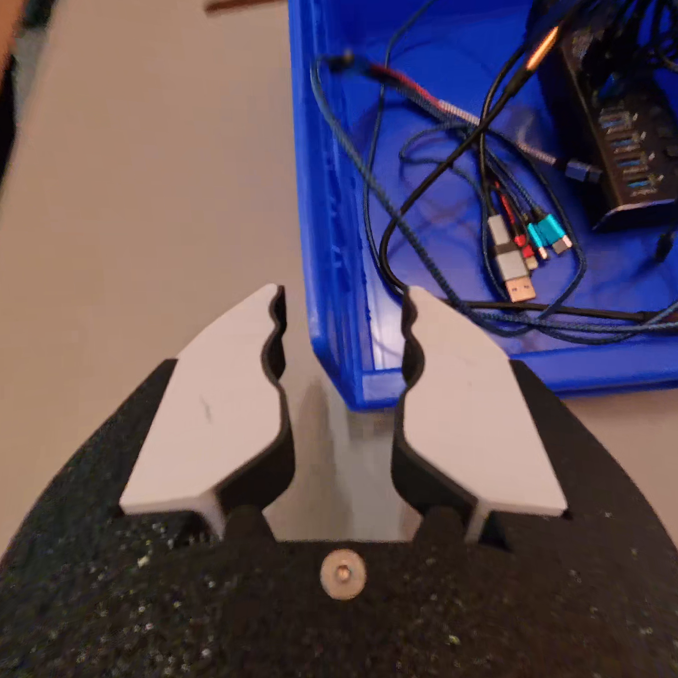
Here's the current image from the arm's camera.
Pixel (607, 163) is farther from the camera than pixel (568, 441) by 11.8 cm.
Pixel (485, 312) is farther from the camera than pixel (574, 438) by 11.2 cm.
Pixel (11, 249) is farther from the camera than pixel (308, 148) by 14.1 cm.
